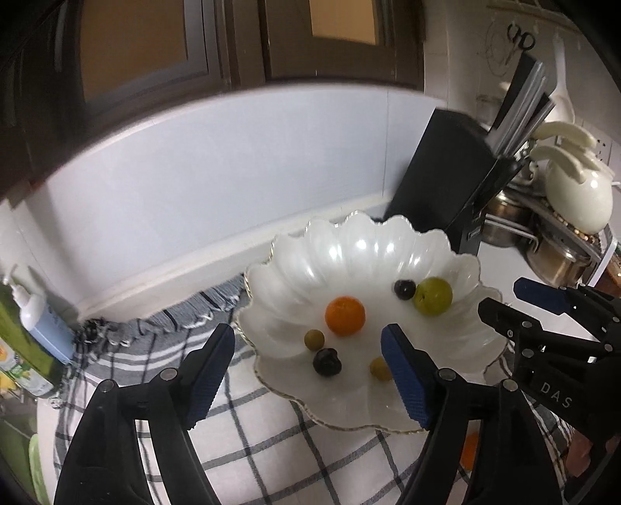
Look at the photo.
**Question:** If you measured straight from point [237, 436] to point [405, 275] with a ruler, what would you get?
**Answer:** 286mm.

**Question:** How far away does point [483, 313] sit from the point where this was shot?
**Answer:** 133mm.

**Question:** How far off is point [405, 275] from whoever took this picture?
**Answer:** 311mm.

**Question:** Between point [396, 427] and point [446, 330], which is nearer the lens?
**Answer:** Point [396, 427].

